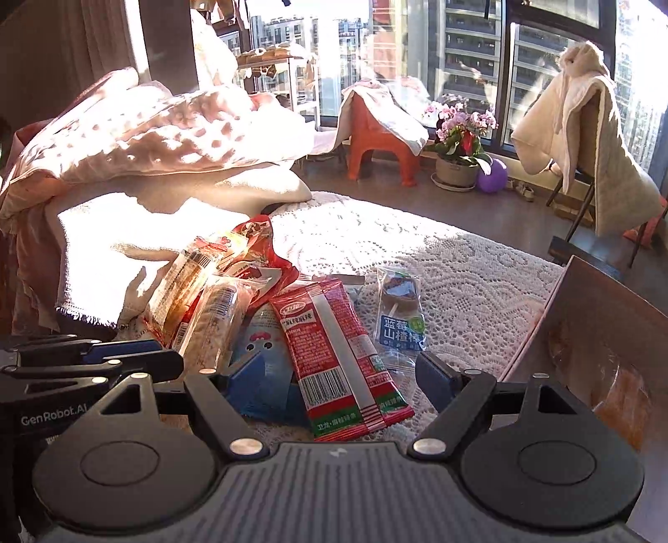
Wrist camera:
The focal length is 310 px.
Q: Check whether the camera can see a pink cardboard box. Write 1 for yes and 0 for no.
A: 1
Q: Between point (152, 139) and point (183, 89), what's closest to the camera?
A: Point (152, 139).
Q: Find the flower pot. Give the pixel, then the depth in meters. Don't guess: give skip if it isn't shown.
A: (459, 146), 1.51 m
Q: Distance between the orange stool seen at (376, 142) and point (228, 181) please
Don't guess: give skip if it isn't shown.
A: 1.43 m.
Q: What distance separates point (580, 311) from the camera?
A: 0.22 m.
